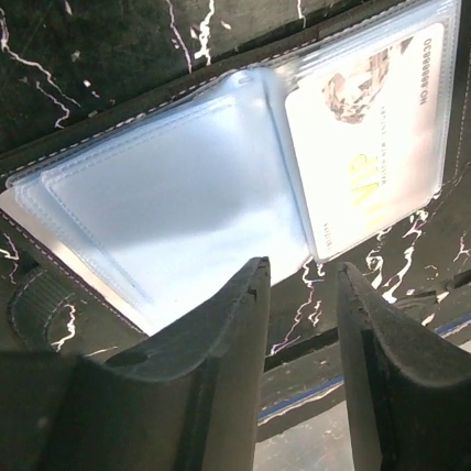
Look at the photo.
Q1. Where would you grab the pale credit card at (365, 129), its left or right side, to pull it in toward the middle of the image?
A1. left

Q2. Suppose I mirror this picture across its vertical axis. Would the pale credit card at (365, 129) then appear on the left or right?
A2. left

